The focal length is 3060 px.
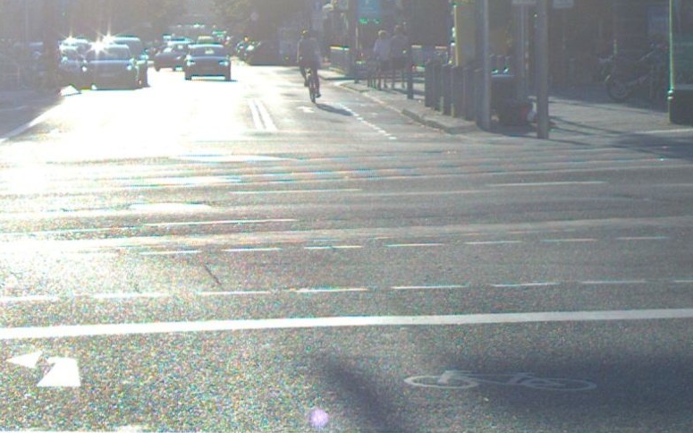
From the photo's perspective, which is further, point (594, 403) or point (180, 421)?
point (594, 403)

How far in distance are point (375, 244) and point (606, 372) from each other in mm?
9180

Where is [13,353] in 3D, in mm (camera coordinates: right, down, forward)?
(-1663, 683, 15314)

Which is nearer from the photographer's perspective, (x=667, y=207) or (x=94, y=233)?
(x=94, y=233)

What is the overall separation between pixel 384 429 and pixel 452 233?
12598 millimetres

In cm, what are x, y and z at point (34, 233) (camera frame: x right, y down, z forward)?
(-256, 14, 2504)

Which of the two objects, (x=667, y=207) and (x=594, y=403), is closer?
(x=594, y=403)

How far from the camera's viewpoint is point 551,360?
15.4 meters

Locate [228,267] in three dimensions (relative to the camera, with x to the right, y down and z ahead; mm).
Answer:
(-844, 366, 21966)

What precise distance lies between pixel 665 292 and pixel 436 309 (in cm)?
226

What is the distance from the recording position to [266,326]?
663 inches

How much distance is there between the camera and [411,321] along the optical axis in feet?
56.6

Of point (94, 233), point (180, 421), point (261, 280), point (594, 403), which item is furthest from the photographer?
point (94, 233)

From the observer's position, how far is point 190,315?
17436mm

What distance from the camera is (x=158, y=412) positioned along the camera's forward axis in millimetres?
12989

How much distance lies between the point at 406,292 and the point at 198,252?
380 centimetres

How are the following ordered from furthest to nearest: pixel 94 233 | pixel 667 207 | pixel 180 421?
pixel 667 207 > pixel 94 233 > pixel 180 421

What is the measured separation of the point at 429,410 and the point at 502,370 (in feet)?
5.58

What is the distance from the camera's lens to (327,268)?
2159 cm

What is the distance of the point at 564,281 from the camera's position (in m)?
20.4

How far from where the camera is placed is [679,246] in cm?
2435

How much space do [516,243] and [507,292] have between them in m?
4.91

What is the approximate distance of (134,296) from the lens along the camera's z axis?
18.9m
